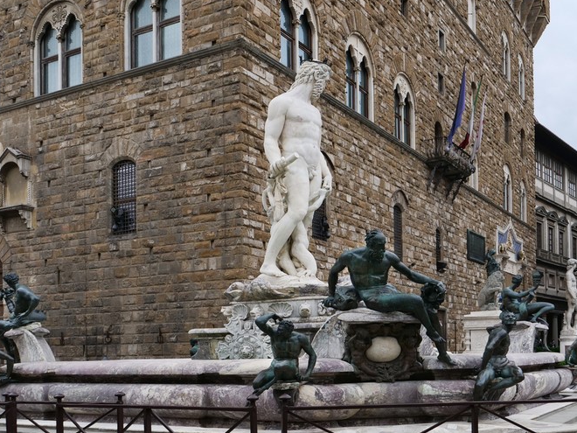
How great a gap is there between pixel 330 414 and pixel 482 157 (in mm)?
26026

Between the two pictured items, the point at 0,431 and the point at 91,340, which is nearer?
the point at 0,431

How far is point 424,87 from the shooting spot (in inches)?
1025

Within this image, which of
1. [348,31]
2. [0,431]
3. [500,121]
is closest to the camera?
[0,431]

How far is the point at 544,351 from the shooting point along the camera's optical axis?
15.2m

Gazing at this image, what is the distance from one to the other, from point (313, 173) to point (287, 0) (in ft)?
27.5

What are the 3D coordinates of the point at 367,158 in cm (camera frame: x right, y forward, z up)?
(198, 2138, 144)

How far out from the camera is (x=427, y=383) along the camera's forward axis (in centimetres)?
825

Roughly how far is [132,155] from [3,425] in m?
8.98

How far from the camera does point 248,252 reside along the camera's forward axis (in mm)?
15712

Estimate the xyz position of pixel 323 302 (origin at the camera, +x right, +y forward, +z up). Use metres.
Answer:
(0.37, 9.27, -0.93)

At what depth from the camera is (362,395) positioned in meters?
7.99

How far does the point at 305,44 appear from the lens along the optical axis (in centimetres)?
1900

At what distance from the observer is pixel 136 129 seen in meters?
17.4

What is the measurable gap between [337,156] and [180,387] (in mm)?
11945

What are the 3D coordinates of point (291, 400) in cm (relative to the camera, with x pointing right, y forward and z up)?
(2, 651, -140)

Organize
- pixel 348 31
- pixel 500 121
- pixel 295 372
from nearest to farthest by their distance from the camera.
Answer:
1. pixel 295 372
2. pixel 348 31
3. pixel 500 121

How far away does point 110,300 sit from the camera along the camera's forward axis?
56.8 ft

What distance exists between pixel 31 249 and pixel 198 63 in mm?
5817

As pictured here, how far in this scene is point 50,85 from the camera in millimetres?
19399

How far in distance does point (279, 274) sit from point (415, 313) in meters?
2.70

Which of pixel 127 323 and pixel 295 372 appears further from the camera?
pixel 127 323

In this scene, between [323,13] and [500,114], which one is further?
[500,114]
